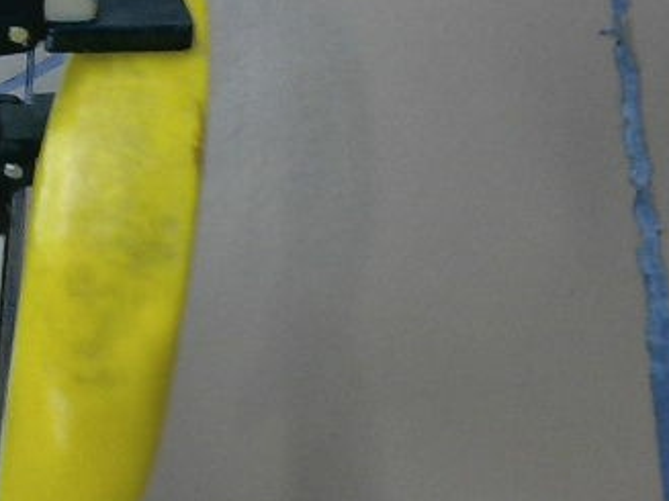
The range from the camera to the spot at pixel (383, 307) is 0.402 m.
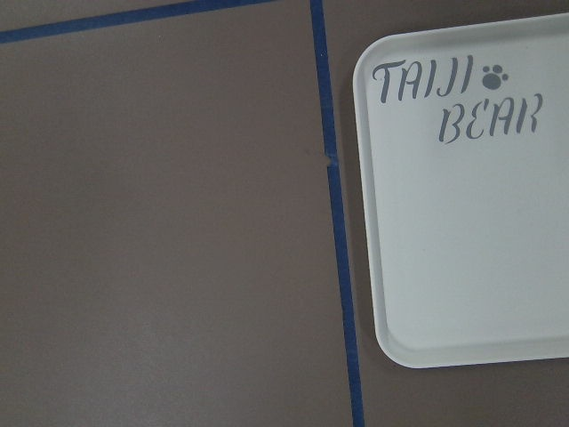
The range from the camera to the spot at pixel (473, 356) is 0.342 m.
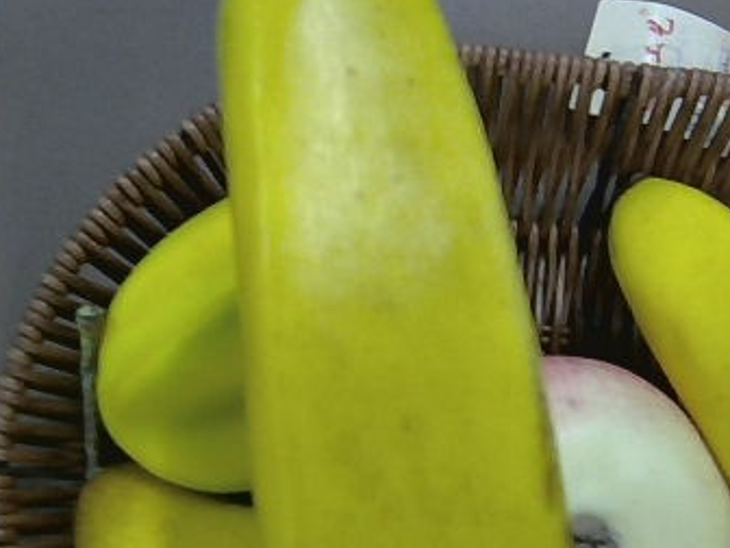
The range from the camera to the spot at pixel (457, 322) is 0.119 m.
